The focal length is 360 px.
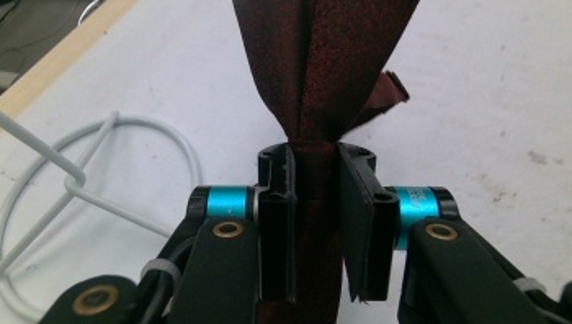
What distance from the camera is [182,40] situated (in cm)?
29.2

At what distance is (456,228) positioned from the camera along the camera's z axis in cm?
6.6

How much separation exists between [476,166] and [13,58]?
73.90 inches

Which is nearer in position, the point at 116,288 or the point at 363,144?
the point at 116,288

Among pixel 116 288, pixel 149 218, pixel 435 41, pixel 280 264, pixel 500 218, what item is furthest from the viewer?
pixel 435 41

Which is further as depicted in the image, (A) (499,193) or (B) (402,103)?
(B) (402,103)

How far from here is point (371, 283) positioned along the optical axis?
0.243 ft

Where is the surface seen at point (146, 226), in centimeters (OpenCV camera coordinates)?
(-8.2, 3.8, 20.6)

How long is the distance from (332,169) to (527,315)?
0.179 feet

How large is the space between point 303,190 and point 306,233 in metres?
0.011

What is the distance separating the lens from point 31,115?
27.7 cm

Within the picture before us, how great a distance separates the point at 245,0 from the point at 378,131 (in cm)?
14.2

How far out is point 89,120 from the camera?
0.865ft

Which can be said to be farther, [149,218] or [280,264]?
[149,218]

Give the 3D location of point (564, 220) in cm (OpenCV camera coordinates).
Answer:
(13.7, 2.9, 17.6)

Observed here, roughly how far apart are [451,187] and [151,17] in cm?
28.3

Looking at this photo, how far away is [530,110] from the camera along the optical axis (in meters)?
0.208

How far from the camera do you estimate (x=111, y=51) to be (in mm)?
300

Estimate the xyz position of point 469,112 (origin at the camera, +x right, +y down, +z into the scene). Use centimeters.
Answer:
(11.1, -3.0, 21.5)

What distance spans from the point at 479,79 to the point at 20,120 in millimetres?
339

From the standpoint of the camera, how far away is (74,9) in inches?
63.01

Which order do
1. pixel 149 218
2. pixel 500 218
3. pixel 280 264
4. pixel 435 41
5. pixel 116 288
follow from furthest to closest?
pixel 435 41
pixel 149 218
pixel 500 218
pixel 280 264
pixel 116 288

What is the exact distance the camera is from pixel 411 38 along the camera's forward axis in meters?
0.251
